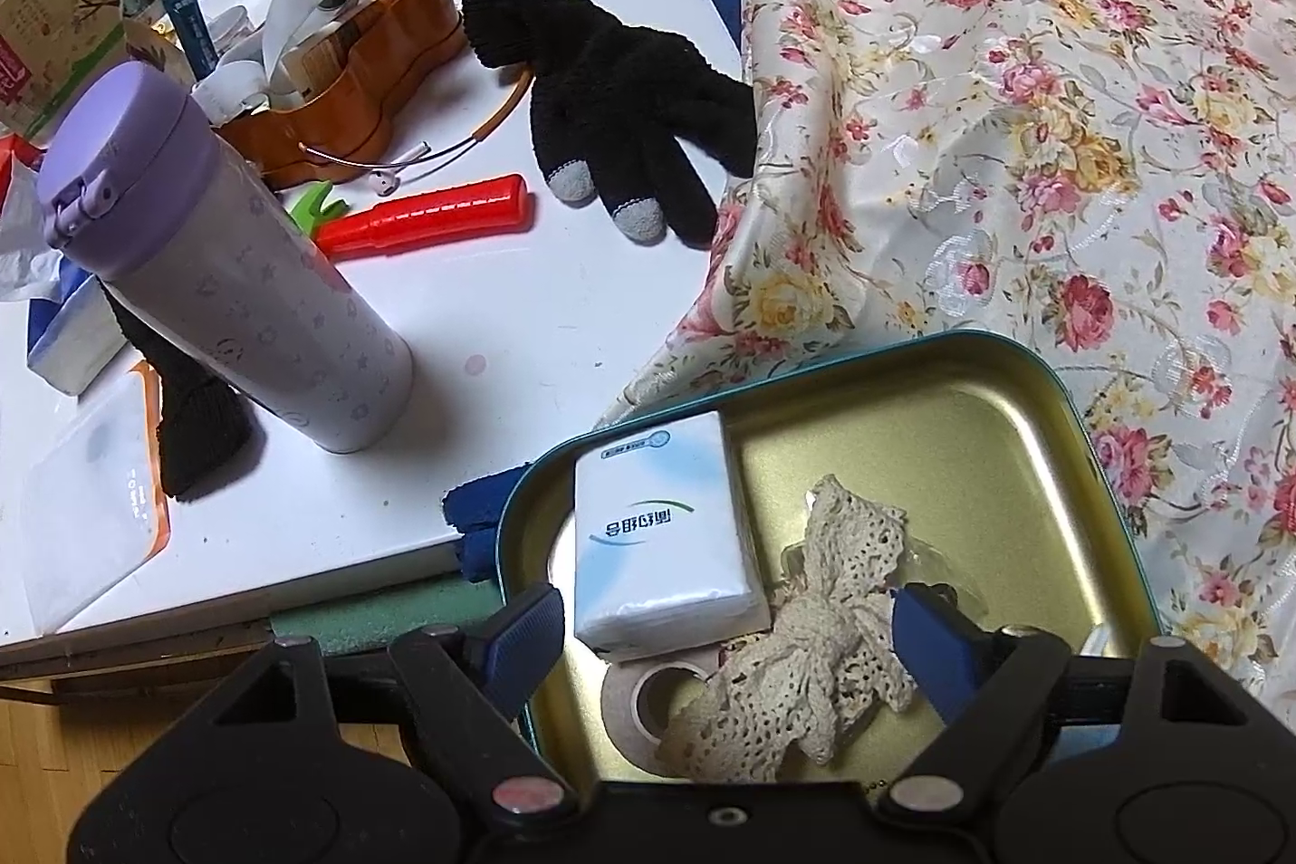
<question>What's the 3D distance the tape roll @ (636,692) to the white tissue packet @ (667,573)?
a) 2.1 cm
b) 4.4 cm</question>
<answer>b)</answer>
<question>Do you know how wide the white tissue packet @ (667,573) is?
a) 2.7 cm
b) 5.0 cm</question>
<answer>b)</answer>
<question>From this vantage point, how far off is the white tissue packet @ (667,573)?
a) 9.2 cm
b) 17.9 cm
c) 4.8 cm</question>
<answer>b)</answer>
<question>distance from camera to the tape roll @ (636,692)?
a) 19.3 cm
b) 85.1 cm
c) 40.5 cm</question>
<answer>a)</answer>
